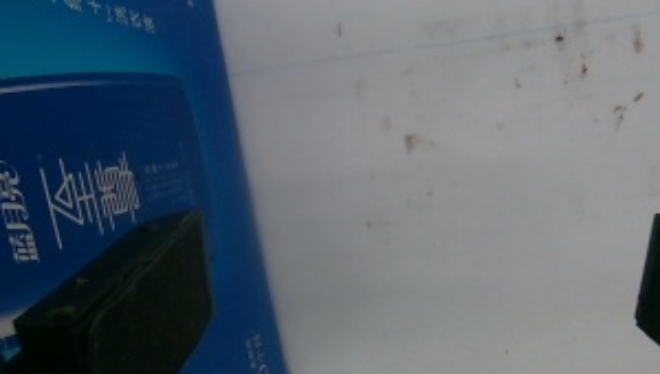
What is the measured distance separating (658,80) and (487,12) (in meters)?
0.08

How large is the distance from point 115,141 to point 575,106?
17.7cm

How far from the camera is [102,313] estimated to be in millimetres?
64

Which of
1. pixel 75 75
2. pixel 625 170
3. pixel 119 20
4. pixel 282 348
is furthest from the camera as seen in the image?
pixel 282 348

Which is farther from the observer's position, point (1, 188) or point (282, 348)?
point (282, 348)

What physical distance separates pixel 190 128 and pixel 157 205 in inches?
1.54

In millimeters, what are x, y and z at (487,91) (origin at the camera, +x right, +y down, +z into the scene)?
(69, -42, 204)

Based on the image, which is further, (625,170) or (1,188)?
(625,170)

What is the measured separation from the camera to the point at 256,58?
0.22 m

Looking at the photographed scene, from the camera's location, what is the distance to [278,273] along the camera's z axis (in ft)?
0.77

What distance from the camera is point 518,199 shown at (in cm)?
20.8

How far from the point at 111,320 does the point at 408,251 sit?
17.0 centimetres

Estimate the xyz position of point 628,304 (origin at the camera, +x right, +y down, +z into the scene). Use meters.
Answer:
(0.138, 0.054, 0.206)

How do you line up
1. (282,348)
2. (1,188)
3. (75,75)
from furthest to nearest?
1. (282,348)
2. (75,75)
3. (1,188)

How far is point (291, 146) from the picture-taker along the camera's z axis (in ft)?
0.73

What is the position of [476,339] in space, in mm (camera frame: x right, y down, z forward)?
(71, 74, 222)

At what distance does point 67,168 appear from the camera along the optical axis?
119 millimetres

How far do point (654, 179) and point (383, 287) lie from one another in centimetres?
13.0

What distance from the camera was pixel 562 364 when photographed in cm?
21.6

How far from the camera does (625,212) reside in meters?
0.20

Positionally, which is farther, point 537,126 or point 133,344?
point 537,126

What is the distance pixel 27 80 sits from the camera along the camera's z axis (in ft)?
0.36

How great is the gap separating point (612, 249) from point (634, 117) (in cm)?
5.9
